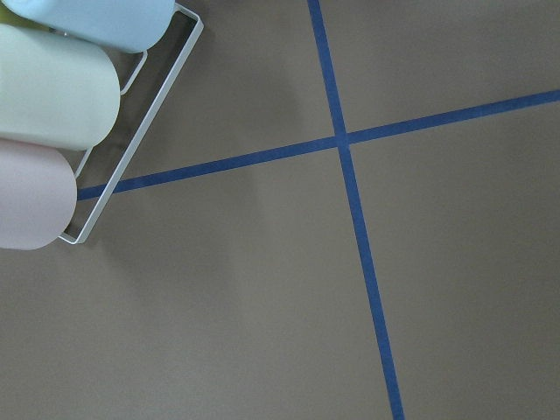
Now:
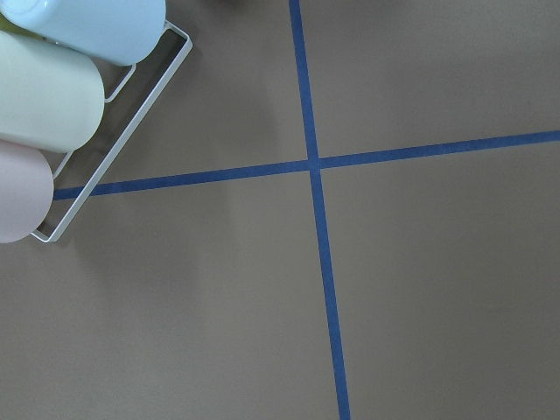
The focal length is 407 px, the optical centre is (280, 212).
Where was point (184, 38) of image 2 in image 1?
[194, 20]
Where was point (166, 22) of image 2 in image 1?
[175, 4]
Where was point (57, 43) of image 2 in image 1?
[65, 34]
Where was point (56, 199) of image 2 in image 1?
[80, 199]
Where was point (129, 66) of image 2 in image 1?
[141, 54]
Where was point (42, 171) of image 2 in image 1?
[63, 171]
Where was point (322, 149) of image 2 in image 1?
[349, 123]
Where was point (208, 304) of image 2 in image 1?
[244, 295]
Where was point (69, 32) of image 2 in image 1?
[76, 20]
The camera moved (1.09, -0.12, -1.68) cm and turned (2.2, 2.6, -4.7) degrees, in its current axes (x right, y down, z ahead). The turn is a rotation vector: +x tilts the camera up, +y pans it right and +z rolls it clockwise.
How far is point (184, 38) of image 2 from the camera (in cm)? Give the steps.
Same point in image 1: (194, 20)
Lens distortion: small
Corrected for the turn = (194, 20) rotated by (-2.2, -2.6, 4.7) degrees = (192, 30)
Parallax in x = 192 - 184 = 8 px, too small to triangulate
Depth ~ 37.8 cm
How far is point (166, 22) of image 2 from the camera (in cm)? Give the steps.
Same point in image 1: (175, 4)
Lens distortion: small
Corrected for the turn = (175, 4) rotated by (-2.2, -2.6, 4.7) degrees = (174, 13)
Parallax in y = 13 - 22 = -9 px, too small to triangulate
Depth ~ 37.0 cm
